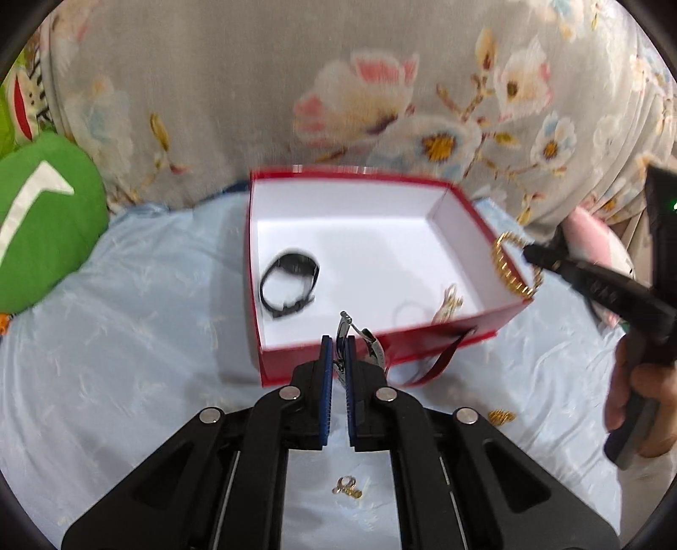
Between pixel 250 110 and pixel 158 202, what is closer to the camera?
pixel 250 110

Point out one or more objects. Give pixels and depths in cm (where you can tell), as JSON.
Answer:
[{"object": "black watch", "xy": [290, 281], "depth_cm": 31.8}, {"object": "red box", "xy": [457, 339], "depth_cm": 25.4}, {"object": "green cushion", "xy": [42, 220]}, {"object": "silver watch band", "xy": [372, 343]}]

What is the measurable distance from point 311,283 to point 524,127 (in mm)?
513

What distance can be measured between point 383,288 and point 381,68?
0.316 m

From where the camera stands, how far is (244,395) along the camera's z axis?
22.3 cm

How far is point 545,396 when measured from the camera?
256 mm

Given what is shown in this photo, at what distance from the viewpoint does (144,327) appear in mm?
244

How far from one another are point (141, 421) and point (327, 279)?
0.281 metres

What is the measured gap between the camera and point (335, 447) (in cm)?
20.2

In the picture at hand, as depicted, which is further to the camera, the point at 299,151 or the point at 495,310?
the point at 299,151

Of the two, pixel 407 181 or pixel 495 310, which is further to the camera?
pixel 407 181

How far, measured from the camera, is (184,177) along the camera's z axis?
1.214ft

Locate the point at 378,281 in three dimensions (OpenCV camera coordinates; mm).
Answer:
(54, 9, 349)

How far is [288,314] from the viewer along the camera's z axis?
0.923 feet

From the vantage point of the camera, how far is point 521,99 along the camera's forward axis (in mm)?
311

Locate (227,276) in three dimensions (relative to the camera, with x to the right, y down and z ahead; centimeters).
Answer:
(-14.6, 0.2, 32.2)

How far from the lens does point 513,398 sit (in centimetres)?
25.5

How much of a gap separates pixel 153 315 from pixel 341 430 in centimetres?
25.3
